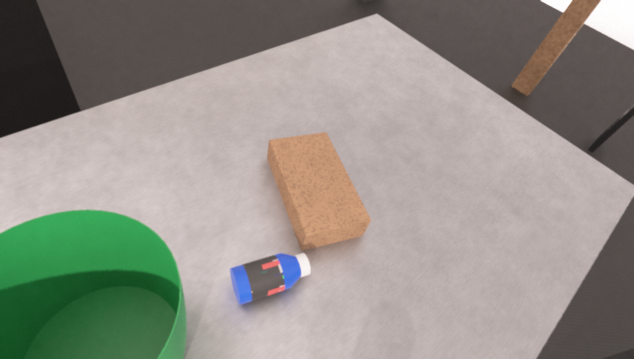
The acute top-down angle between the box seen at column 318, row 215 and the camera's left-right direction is 70°.
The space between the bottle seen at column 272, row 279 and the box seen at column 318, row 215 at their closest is 1.8 centimeters.
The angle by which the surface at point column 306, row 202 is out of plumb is 90°.
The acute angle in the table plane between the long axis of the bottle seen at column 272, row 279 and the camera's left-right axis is 23°.
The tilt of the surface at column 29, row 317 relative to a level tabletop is 83°.
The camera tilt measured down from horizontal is 50°.
